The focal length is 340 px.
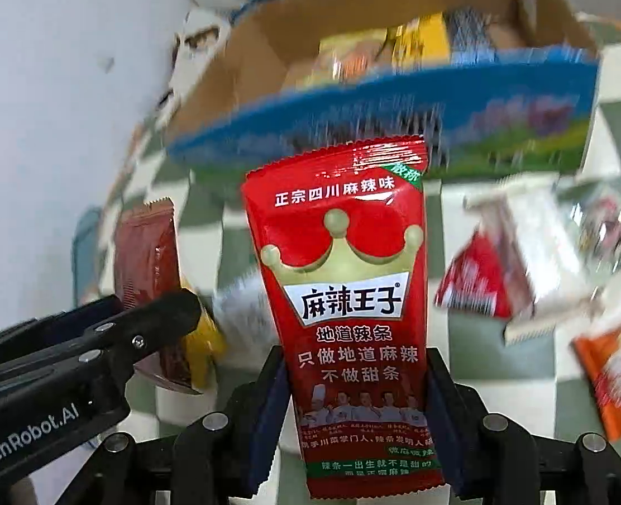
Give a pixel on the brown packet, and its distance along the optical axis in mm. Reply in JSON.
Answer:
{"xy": [147, 257], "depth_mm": 158}

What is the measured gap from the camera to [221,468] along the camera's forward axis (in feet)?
0.206

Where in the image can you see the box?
(547, 0)

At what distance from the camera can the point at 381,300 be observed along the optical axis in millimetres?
91

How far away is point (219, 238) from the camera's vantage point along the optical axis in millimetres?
378

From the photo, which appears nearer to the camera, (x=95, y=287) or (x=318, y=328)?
(x=318, y=328)

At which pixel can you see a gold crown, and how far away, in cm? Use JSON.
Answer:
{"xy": [338, 257], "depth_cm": 9.2}

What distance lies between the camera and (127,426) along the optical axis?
1.141 ft

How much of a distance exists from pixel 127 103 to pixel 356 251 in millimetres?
1437

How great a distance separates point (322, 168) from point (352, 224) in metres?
0.017

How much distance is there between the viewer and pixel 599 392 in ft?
0.510

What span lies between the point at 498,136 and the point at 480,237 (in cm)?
7.8

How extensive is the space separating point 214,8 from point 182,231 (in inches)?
67.41

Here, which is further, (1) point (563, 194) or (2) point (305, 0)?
(2) point (305, 0)

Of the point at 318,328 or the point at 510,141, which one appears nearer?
the point at 318,328

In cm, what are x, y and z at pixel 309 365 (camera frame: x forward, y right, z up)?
(9.9, -0.1, -3.4)

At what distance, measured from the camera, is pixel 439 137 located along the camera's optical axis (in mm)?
233

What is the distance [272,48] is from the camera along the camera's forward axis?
1.420ft

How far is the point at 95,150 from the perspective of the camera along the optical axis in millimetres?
1032

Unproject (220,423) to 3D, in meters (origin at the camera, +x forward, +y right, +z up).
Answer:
(0.073, -0.023, -0.040)
